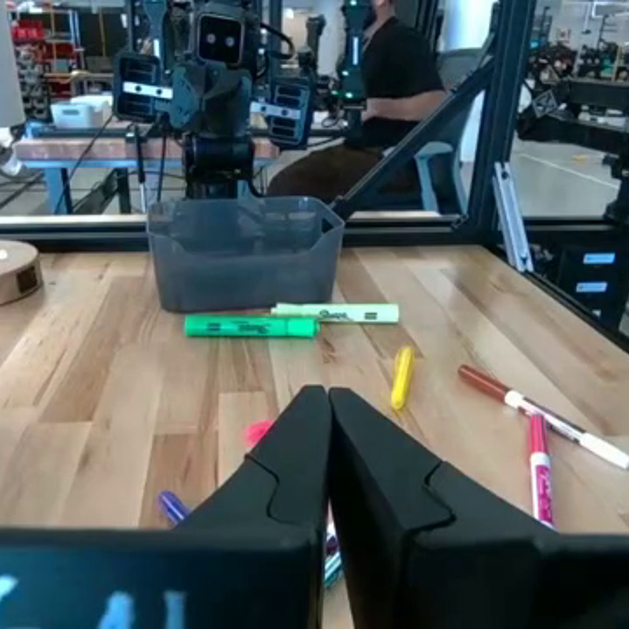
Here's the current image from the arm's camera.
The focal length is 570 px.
<question>If a pointer landed on the pink marker at (537, 460) when it was meant for the green marker at (203, 324), which direction would correct it, right or left? Answer in JSON.</question>
<answer>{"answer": "left"}</answer>
<question>A speaker who always confuses left and right asks for 'the left one' of the green marker at (203, 324) and the pink marker at (537, 460) in this picture. Which do they actually want, the green marker at (203, 324) or the pink marker at (537, 460)? Answer in JSON.</question>
<answer>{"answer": "the pink marker"}</answer>
<question>If the lens is focused on the green marker at (203, 324), should I tell the photographer to turn the focus nearer or farther to sharpen the pink marker at (537, 460)? Answer in JSON.</question>
<answer>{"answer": "nearer"}</answer>
